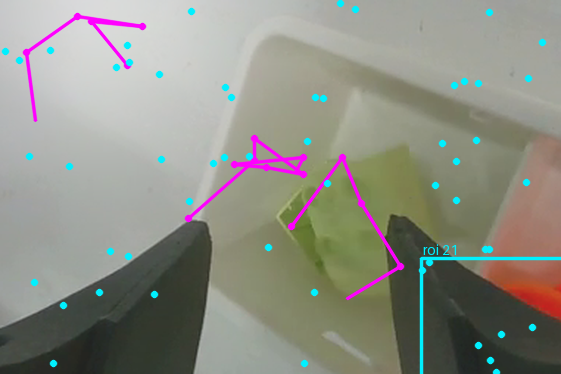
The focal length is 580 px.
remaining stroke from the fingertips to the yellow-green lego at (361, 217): 3.1 cm
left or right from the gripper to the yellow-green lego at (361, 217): right
